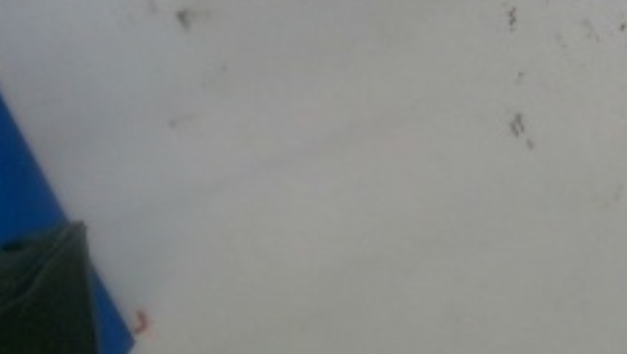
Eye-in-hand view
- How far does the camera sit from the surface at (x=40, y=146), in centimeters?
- 25.6 cm.
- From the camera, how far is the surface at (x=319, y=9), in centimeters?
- 24.6 cm.
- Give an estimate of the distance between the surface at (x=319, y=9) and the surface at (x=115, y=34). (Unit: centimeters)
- 8.3 cm.
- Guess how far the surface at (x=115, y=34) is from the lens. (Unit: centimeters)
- 24.7 cm.
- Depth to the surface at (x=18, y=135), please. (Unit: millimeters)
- 251 mm.
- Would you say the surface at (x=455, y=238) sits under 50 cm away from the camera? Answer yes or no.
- Yes.
